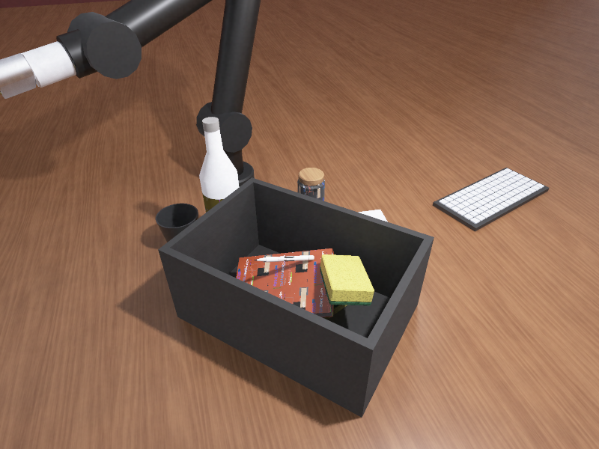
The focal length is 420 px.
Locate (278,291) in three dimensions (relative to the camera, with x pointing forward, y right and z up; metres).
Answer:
(0.763, -0.038, -0.123)

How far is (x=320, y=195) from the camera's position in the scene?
915 mm

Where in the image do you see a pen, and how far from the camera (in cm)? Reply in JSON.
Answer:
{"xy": [286, 258], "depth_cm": 75.7}

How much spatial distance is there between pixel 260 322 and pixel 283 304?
7.2cm

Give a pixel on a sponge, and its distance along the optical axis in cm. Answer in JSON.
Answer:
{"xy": [346, 280], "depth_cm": 68.2}

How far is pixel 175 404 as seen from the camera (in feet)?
2.14

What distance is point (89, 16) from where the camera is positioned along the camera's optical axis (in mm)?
769

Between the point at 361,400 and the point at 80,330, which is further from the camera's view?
the point at 80,330

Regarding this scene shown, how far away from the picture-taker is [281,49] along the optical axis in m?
2.19

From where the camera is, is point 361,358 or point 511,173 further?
point 511,173

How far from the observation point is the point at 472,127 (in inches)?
56.10

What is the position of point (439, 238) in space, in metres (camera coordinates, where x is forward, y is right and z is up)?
(0.965, 0.324, -0.032)

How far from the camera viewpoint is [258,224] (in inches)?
35.79

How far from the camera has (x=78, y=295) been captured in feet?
2.74

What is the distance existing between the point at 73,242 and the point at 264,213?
461mm

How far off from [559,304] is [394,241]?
1.194 ft

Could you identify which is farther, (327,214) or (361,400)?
(327,214)

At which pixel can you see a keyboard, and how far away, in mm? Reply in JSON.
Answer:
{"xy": [490, 198], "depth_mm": 1060}

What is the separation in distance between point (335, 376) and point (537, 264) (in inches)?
21.82

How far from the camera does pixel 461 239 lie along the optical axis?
0.96 m
